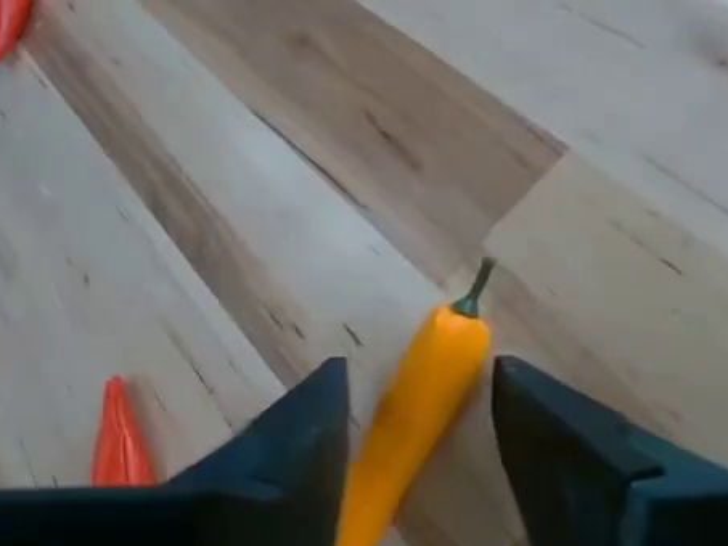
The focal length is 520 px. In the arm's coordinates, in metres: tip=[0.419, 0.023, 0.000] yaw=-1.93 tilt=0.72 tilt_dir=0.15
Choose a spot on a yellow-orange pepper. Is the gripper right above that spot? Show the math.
Yellow-orange pepper: pixel (413, 410)
Spot straight below the gripper: (434, 377)
Offset right in the image: about -0.003 m
Offset up in the image: about -0.006 m
Image right, in the arm's axes = (cos(yaw), sin(yaw)) = (cos(-1.93), sin(-1.93)) = (-0.352, -0.936)
Image up, in the arm's axes = (-sin(yaw), cos(yaw)) = (0.936, -0.352)
Move = offset right * image right + offset up * image up = -0.003 * (-0.352, -0.936) + (-0.006) * (0.936, -0.352) = (-0.005, 0.005) m
Goal = tip + move = (0.419, 0.023) + (-0.005, 0.005) = (0.414, 0.028) m
Distance to move = sqrt((-0.005)^2 + 0.005^2) = 0.007 m
Lined up (within 0.02 m)? 0.007 < 0.02, so yes
